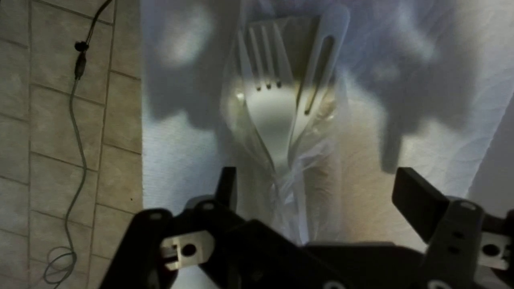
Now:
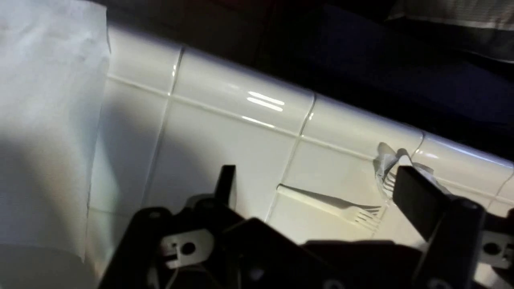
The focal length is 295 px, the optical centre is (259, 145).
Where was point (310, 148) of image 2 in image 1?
out of view
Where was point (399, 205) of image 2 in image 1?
on the gripper
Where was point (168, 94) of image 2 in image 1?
out of view
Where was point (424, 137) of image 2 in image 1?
out of view
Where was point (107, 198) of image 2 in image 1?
hidden
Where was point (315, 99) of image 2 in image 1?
out of view
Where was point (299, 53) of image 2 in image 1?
out of view
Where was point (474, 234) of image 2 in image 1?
on the gripper
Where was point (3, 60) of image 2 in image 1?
out of view
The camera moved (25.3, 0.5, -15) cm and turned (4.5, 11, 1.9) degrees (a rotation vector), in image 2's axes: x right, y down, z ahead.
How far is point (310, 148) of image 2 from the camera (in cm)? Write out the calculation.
Same point in image 1: out of view, so can't triangulate
Estimated depth ≈ 36.2 cm
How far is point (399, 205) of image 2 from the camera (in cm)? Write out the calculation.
Same point in image 1: it moves with the camera, so can't triangulate
Estimated depth ≈ 15.6 cm
